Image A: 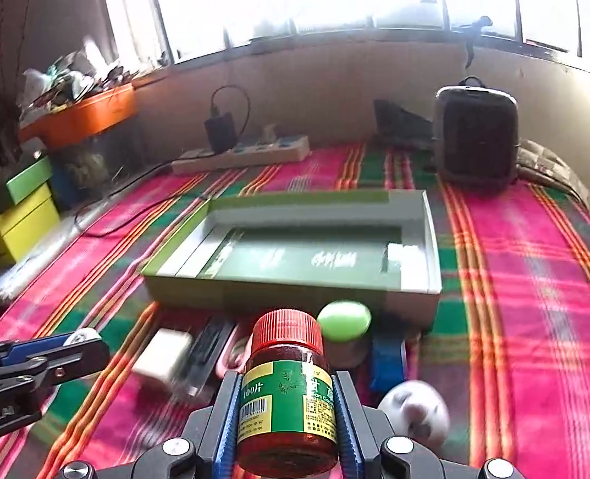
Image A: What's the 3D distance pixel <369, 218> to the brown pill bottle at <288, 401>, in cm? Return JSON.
{"result_cm": 28.1}
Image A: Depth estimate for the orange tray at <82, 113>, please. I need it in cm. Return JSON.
{"result_cm": 53.6}
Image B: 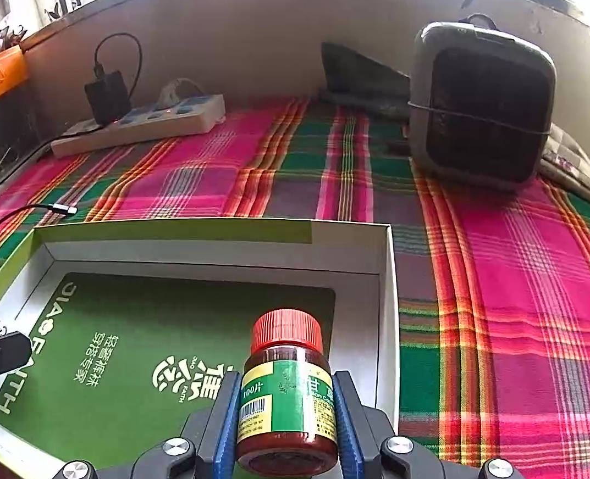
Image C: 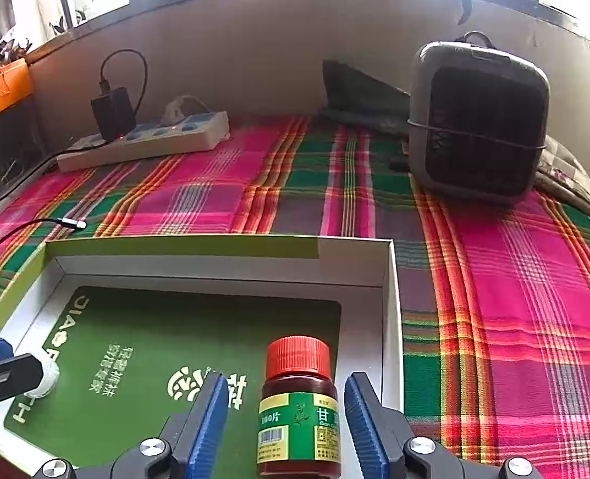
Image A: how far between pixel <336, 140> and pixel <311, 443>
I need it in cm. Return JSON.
{"result_cm": 61.4}
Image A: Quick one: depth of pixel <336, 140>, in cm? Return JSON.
{"result_cm": 63.4}
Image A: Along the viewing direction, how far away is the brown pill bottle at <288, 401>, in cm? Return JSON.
{"result_cm": 8.6}
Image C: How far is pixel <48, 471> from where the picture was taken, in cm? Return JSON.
{"result_cm": 5.1}
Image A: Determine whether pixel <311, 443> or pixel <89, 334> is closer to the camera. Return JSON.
{"result": "pixel <311, 443>"}
